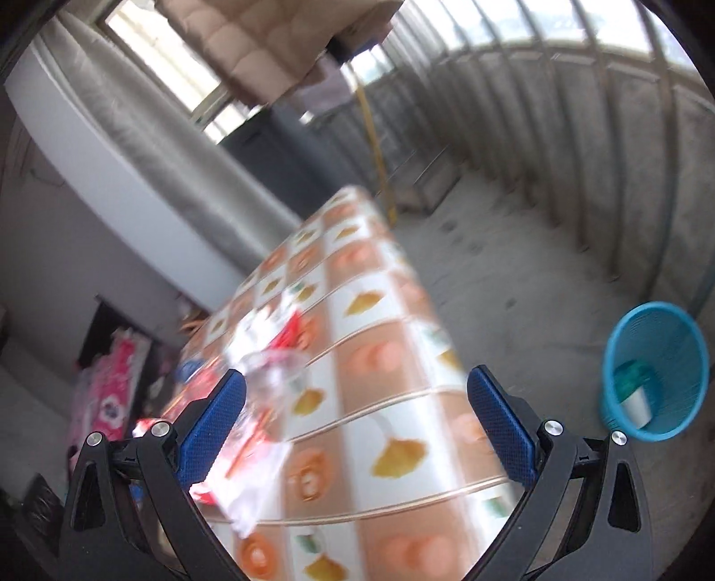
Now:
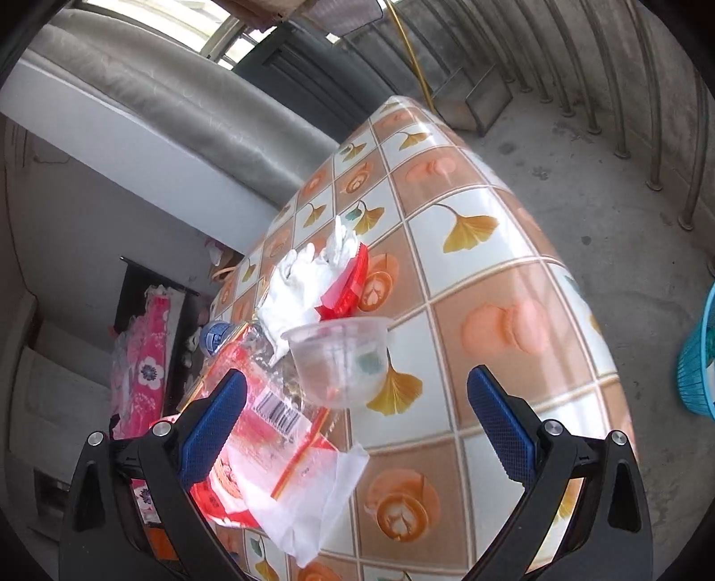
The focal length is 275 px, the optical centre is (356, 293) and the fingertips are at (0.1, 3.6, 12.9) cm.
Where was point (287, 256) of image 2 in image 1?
[248, 315]
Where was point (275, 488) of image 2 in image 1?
[229, 471]
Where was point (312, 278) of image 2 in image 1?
[264, 331]
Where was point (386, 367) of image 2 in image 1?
[304, 387]
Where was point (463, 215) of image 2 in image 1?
[359, 293]
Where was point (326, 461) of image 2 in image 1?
[264, 450]
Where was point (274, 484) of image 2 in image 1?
[228, 468]
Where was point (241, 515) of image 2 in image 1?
[203, 496]
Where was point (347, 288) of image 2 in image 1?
[285, 339]
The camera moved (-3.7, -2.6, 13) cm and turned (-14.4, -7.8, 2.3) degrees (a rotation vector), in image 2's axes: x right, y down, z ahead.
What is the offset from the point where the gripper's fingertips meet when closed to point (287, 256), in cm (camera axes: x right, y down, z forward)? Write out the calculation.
Same point in image 1: (248, 315)
Lens distortion: small
With the camera's turn undone = (248, 315) rotated by (14.4, 7.8, -2.3) degrees = (288, 249)
Parallax in y = 249 - 256 = -7 px, too small to triangulate
Depth ≈ 33.5 cm
Right of the camera ≈ -8.6 cm
Down from the camera ≈ -4.6 cm
Offset = (right, down, depth) - fingertips = (-8.6, -4.6, 33.5) - (0.1, 3.6, 12.9) = (-8.7, -8.2, 20.6) cm
Between the fingers? no
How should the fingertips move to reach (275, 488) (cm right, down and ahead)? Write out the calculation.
Same point in image 1: (229, 471)
Lens distortion: large, but it mostly cancels out here
With the camera's turn undone = (229, 471) rotated by (14.4, 7.8, -2.3) degrees = (288, 383)
Parallax in y = 383 - 488 = -105 px
Pixels from centre = 383 - 293 = 90 px
Depth = (focal length × move down - pixels from centre × move ahead) / parallax = (275 × (-2.6) - 90 × 13) / (-105) = (-715 - 1170) / (-105) = -1885 / (-105) = 18.0 cm
Right of the camera ≈ -6.7 cm
Down from the camera ≈ 16.4 cm
Offset = (right, down, depth) - fingertips = (-6.7, 16.4, 18.0) - (0.1, 3.6, 12.9) = (-6.8, 12.8, 5.1) cm
Between the fingers? no
